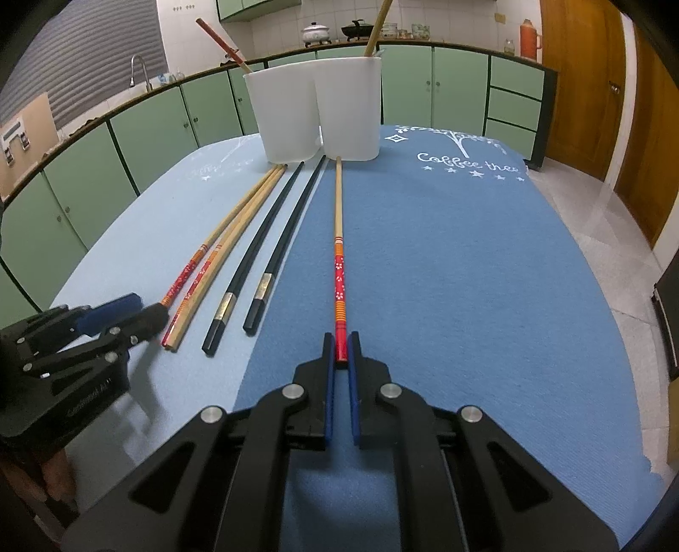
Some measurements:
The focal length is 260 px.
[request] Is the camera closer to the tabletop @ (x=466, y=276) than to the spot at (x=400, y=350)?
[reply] no
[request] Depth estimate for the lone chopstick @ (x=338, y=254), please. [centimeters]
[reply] 16.8 cm
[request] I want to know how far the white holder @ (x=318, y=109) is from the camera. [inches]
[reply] 9.6 in
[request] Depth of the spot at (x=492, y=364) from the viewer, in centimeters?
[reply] 10.9 cm
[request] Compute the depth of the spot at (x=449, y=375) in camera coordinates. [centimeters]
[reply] 11.0 cm
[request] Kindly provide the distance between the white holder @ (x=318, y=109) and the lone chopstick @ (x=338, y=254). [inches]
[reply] 7.4 in
